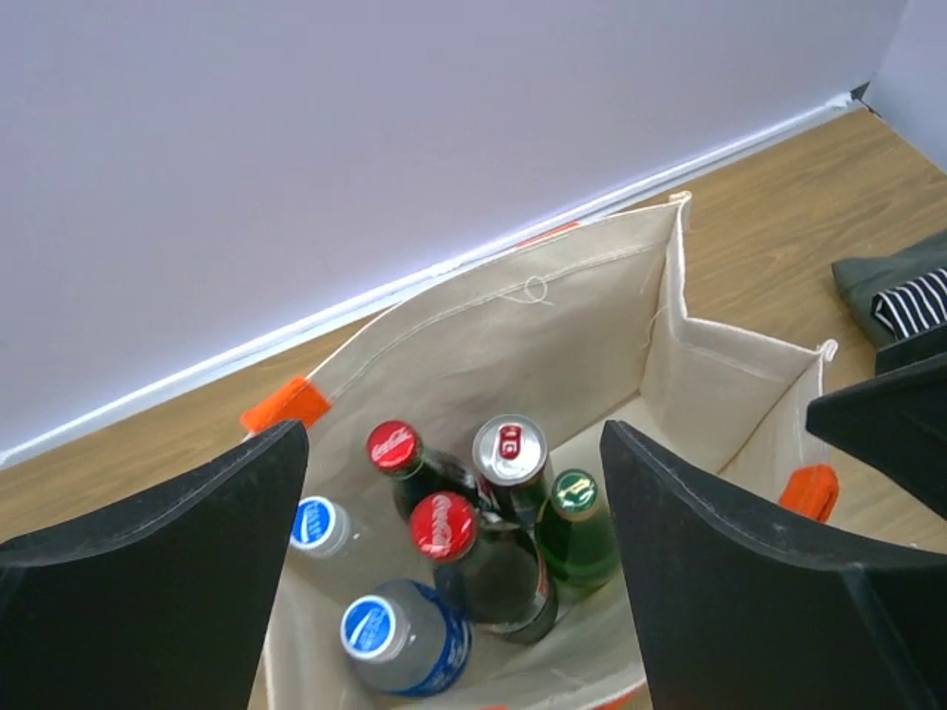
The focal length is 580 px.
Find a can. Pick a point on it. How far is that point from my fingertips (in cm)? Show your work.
Where the fingertips would meet: pixel (452, 435), depth ≈ 14.9 cm
Can: pixel (511, 451), depth ≈ 40.2 cm
Ahead = object depth - fingertip depth = 40.2 - 14.9 = 25.3 cm
Right of the fingertips ≈ 3.0 cm
Down from the fingertips ≈ 4.4 cm
Straight-line distance = sqrt(ahead^2 + right^2 + down^2) = sqrt(25.3^2 + 3.0^2 + 4.4^2) = 25.9 cm
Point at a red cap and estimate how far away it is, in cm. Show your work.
Location: (441, 524)
Edge pixels: (443, 493), (443, 561)
Size in pixels = 561 - 493 = 68 px
Physical size ≈ 2.7 cm
Distance = focal length * physical size / size in pixels = 580 * 2.7 / 68 = 23.0 cm
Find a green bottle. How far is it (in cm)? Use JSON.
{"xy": [573, 531], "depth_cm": 35.5}
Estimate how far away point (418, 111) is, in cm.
50.7
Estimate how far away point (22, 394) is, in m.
0.600
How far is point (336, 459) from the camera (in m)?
0.363
